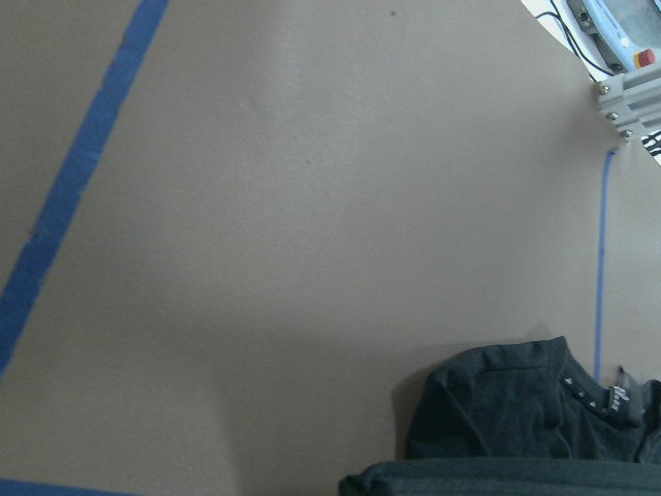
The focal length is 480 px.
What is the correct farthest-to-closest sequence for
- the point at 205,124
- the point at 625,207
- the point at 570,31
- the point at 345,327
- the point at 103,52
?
the point at 570,31 → the point at 625,207 → the point at 345,327 → the point at 205,124 → the point at 103,52

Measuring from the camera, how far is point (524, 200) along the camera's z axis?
1.167ft

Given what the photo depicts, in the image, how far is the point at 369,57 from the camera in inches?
10.78

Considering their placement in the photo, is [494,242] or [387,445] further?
[494,242]

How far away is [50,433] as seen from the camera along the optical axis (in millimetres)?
157

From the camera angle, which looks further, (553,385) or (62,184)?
(553,385)

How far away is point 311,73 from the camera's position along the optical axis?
0.807ft

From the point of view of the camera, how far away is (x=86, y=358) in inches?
6.57

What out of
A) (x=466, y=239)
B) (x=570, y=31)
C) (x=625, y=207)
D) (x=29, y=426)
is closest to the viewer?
(x=29, y=426)

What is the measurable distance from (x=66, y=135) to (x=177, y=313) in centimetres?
7.6

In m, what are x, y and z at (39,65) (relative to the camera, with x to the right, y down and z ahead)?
(-0.103, -0.066, 0.169)

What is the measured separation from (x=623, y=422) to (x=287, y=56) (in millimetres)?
380

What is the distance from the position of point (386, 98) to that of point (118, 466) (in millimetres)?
225

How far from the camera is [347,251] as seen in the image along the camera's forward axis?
24.6cm

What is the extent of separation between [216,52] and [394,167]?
4.49 inches

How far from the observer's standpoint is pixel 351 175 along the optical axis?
10.01 inches

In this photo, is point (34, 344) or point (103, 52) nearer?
point (34, 344)

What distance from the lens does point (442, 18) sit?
32.2 cm

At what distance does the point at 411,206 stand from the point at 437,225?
0.079ft

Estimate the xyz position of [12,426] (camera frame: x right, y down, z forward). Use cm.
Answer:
(-10.1, 5.6, 15.2)

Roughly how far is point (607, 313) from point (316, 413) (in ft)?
1.040

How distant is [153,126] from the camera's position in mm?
192

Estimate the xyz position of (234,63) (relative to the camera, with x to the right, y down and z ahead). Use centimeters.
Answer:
(-4.4, -8.5, 21.9)
